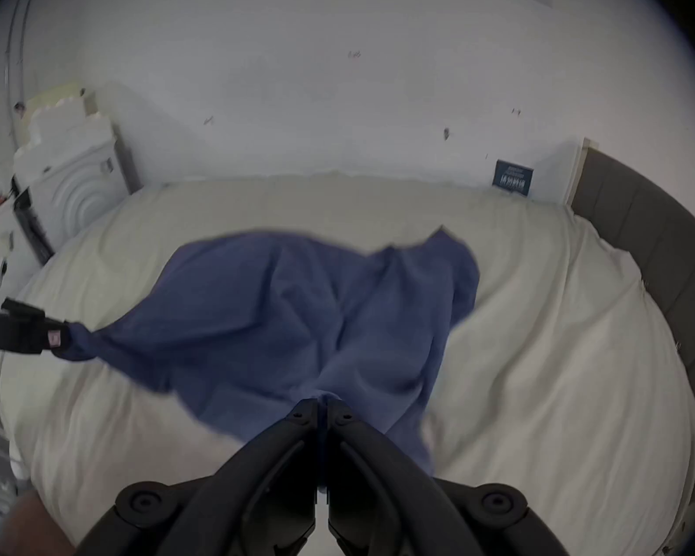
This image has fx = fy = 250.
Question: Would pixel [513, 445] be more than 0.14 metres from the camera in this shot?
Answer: Yes

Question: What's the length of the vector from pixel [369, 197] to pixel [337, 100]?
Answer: 0.467 metres

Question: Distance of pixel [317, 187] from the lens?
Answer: 0.710 metres

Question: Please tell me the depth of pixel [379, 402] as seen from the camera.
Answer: 0.205 metres

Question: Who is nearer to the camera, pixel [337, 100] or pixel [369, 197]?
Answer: Pixel [369, 197]

